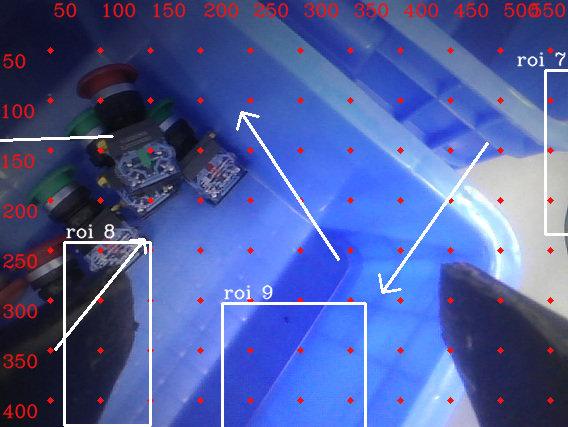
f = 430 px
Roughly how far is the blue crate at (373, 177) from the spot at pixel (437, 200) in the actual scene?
Roughly 34 millimeters in a straight line.
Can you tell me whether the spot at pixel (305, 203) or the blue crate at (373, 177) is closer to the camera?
The closer one is the blue crate at (373, 177).
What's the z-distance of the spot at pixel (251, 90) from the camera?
224 millimeters, roughly.
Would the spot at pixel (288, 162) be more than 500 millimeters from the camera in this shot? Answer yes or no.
No
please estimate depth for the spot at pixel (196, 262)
317 millimeters from the camera.
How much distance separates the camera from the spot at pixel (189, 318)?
310 millimeters or so.
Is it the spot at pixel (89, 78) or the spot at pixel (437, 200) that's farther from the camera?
The spot at pixel (89, 78) is farther.
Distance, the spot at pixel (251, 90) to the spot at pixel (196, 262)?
I get 147 millimeters.
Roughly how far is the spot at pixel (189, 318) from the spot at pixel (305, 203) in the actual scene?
I get 116 millimeters.
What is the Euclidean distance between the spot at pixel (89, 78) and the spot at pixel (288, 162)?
About 130 millimeters, straight-line.
